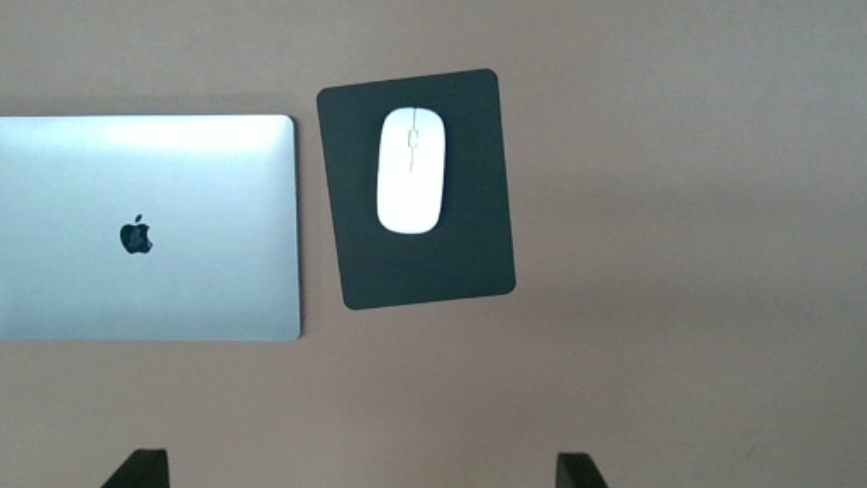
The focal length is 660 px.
Query: What forward distance along the gripper's pointing direction separates the fingertips from the mouse located at <415, 136>? Tell me briefly.
Result: Something like 427 mm.
Query: I need to point straight at the mouse located at <415, 136>. How much left/right, how much up/down? Answer in a sentence.
Result: The offset is 21 mm to the right and 115 mm up.
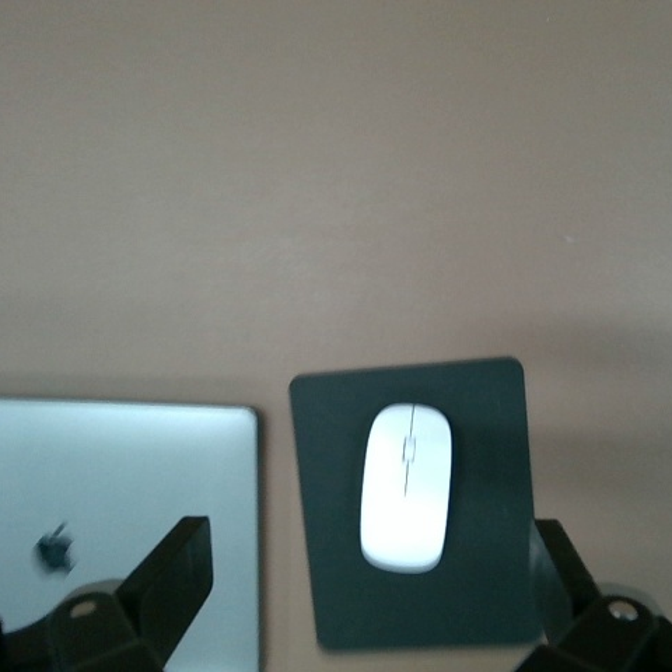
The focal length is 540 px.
Query: What forward distance along the gripper's pointing direction separates the fingertips from the silver laptop located at <100, 476>? Tell me briefly.
Result: Something like 212 mm.
